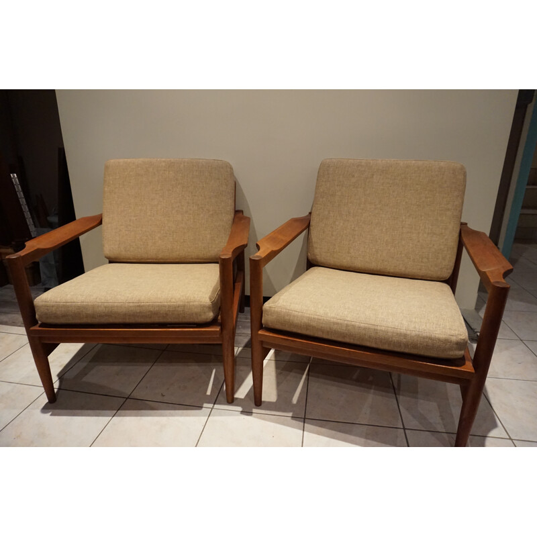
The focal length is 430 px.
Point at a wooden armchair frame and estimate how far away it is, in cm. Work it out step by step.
Location: (378, 358)
Edge pixels: (252, 311), (497, 333)
Apparent size = sqrt((497 - 252)^2 + (333 - 311)^2) = 246 px
Actual size ≈ 66.0 cm
Distance from the camera = focal length * actual size / apparent size = 430 * 66.0 / 246 = 115.4 cm
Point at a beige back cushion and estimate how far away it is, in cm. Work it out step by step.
Location: (388, 216)
Edge pixels: (311, 217), (460, 215)
Apparent size = sqrt((460 - 311)^2 + (217 - 215)^2) = 149 px
Actual size ≈ 50.0 cm
Distance from the camera = focal length * actual size / apparent size = 430 * 50.0 / 149 = 144.3 cm
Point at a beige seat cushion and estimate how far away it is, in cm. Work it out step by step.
Location: (371, 313)
Edge pixels: (270, 299), (464, 325)
Apparent size = sqrt((464 - 270)^2 + (325 - 299)^2) = 196 px
Actual size ≈ 53.2 cm
Distance from the camera = focal length * actual size / apparent size = 430 * 53.2 / 196 = 116.7 cm
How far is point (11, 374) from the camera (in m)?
1.487
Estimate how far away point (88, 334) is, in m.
1.251
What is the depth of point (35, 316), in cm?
127.0
